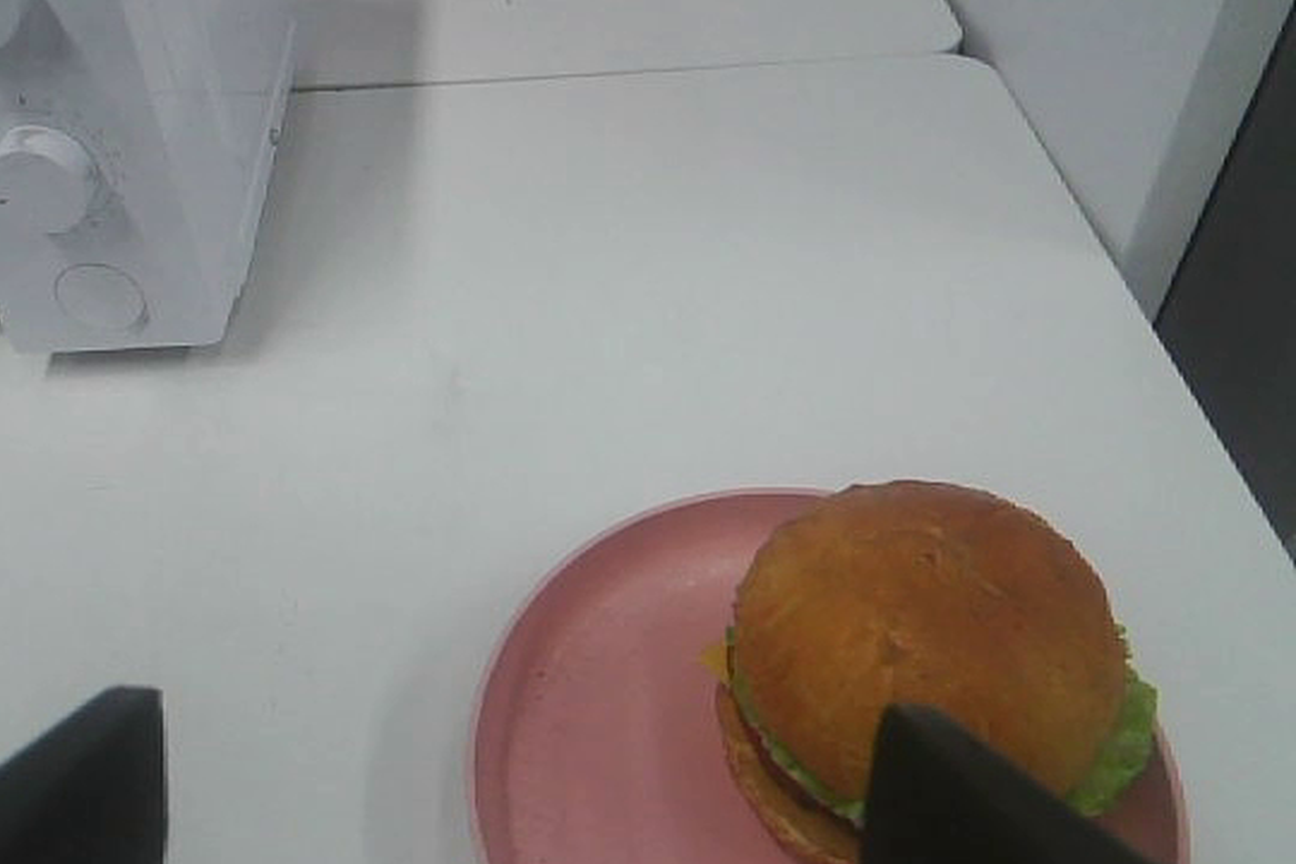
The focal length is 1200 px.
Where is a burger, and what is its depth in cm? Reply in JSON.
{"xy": [925, 668], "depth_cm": 30.1}
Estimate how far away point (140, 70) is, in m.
0.435
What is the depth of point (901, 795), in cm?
11.3
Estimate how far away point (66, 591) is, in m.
0.455
